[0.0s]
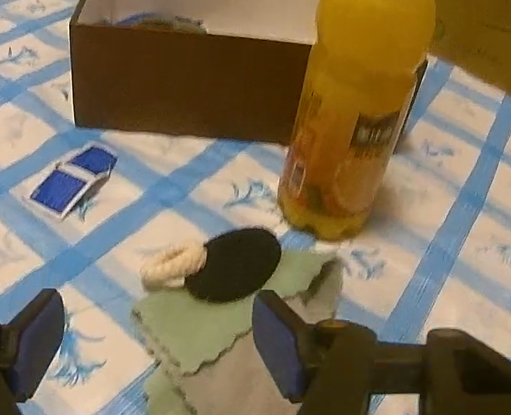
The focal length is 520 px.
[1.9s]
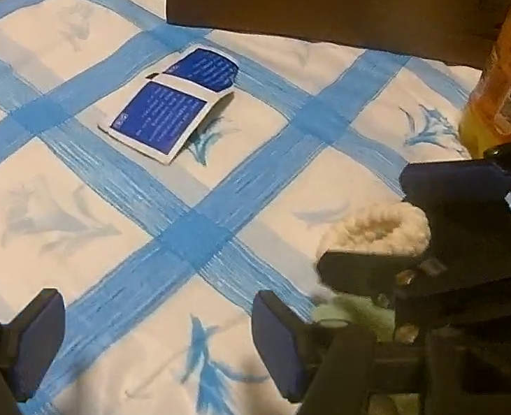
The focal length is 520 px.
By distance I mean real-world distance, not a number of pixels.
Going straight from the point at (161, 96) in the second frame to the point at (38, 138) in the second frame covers 0.07 meters.
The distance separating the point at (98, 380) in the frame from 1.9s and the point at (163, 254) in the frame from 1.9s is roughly 0.07 meters.
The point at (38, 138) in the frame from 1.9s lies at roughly 0.26 meters from the camera.
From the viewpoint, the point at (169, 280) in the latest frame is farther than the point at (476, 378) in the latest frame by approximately 0.14 meters.
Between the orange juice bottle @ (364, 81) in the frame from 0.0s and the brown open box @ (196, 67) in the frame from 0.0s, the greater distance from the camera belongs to the brown open box.
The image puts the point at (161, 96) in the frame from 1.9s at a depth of 0.28 meters.
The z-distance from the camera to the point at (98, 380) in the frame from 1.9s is 0.19 meters.
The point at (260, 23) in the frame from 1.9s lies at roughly 0.34 meters from the camera.
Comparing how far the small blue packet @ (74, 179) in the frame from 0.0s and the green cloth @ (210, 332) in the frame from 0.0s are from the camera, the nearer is the green cloth.
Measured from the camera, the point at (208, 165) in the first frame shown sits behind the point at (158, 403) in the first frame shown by 0.18 meters.
